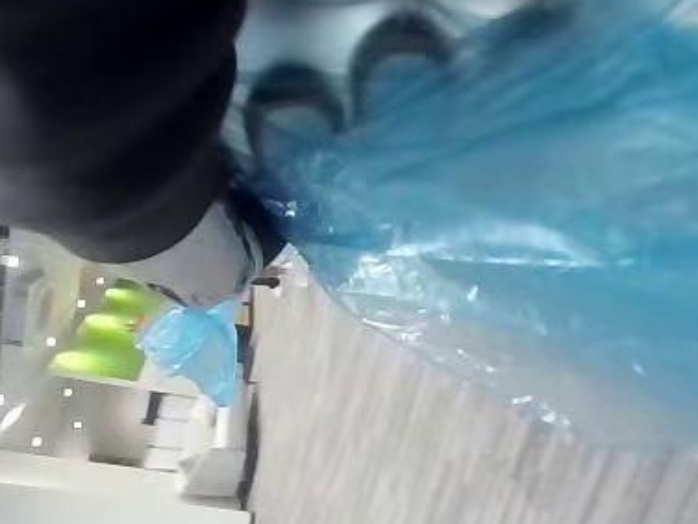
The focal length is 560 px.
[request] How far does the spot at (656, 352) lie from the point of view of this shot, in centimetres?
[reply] 17.2 centimetres.
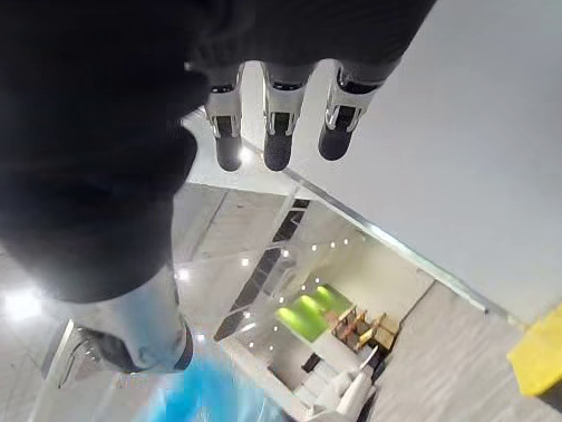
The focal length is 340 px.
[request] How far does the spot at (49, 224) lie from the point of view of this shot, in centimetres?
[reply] 8.1 centimetres.
